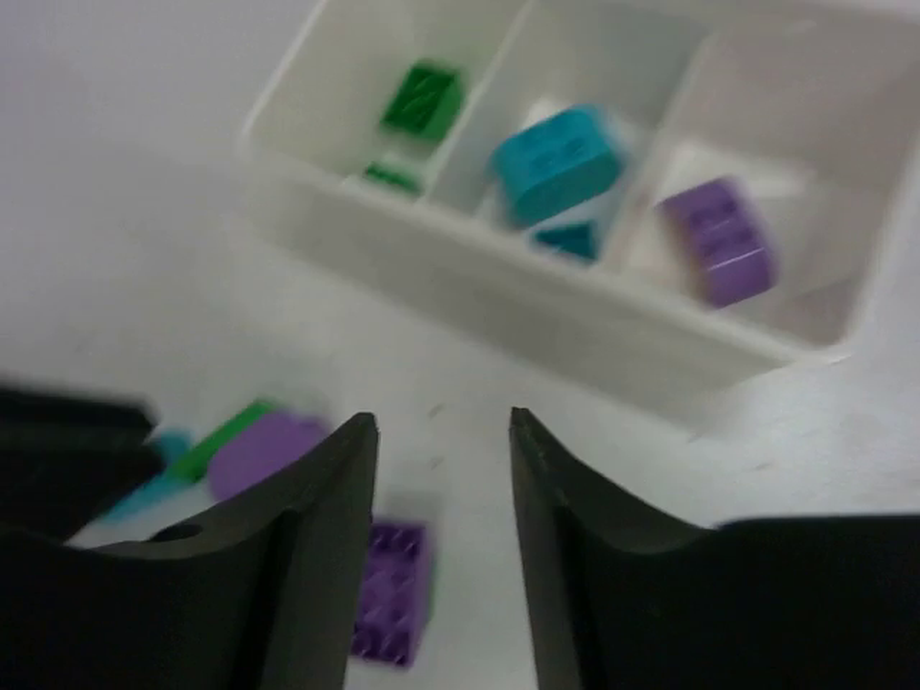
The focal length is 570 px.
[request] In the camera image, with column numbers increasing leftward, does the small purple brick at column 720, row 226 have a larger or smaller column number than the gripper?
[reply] smaller
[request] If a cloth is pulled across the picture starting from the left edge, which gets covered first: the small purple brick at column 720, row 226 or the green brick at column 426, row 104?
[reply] the green brick
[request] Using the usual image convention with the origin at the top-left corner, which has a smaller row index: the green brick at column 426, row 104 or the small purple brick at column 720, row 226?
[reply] the green brick
